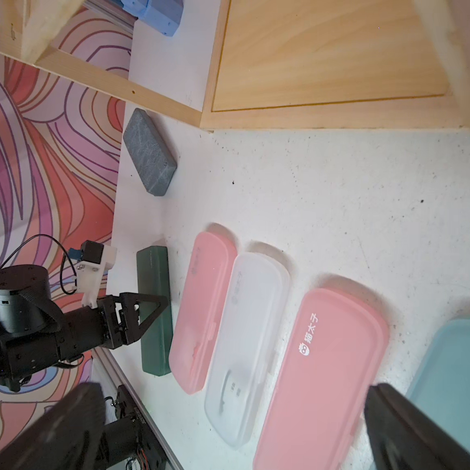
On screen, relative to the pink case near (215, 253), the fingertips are lower.
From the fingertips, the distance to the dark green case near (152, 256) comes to 15.7 in.
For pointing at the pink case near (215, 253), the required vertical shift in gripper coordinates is down.
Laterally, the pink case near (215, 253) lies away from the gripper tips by 1.4 in to the left.
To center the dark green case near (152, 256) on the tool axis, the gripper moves 5.9 in to the left and 5.4 in down.
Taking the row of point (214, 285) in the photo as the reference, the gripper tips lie below it.
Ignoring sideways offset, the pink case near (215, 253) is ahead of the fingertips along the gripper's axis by 10.2 in.
